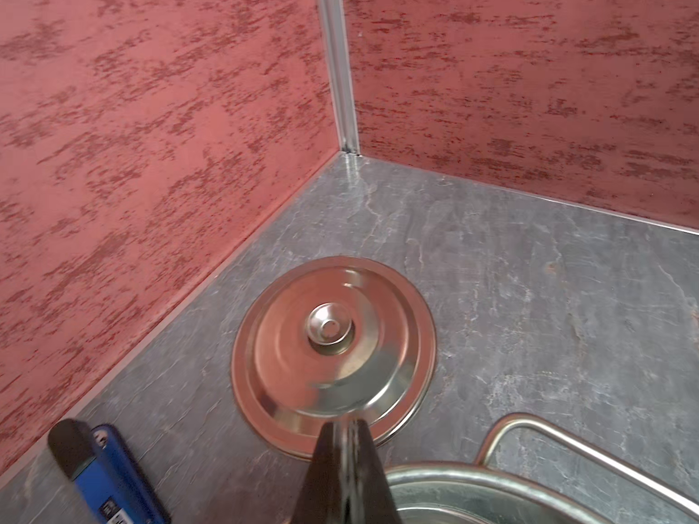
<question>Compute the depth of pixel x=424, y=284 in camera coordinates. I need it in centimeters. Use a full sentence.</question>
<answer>Looking through the camera, pixel x=424, y=284 is about 44.1 cm away.</answer>
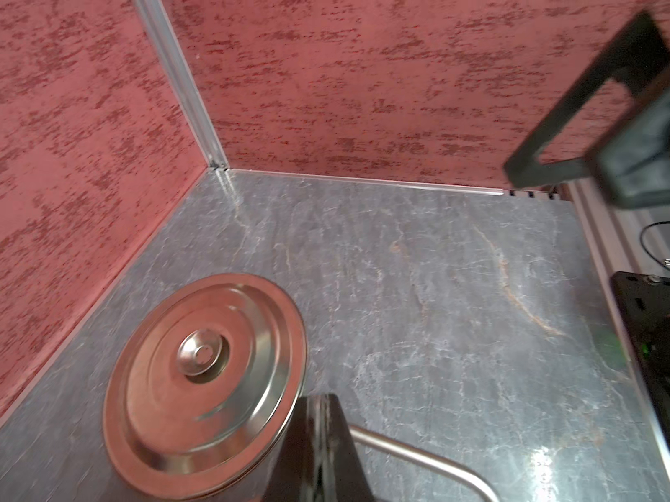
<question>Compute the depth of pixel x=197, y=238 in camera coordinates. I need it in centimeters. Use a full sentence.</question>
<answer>Looking through the camera, pixel x=197, y=238 is about 50.9 cm away.</answer>
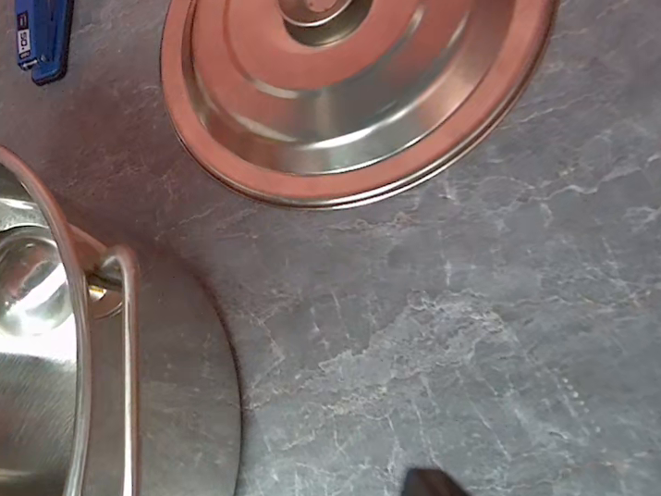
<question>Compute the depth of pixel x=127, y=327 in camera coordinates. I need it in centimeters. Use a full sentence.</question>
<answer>Looking through the camera, pixel x=127, y=327 is about 22.7 cm away.</answer>
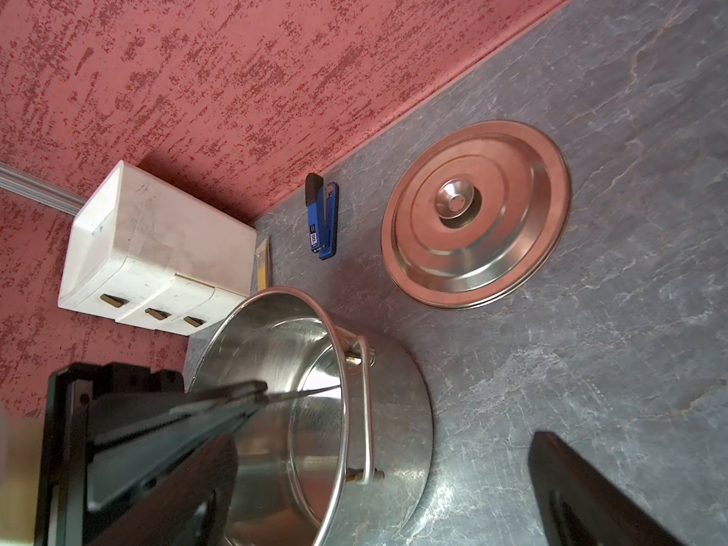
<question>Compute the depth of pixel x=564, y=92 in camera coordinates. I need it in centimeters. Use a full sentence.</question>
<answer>Looking through the camera, pixel x=564, y=92 is about 39.8 cm away.</answer>
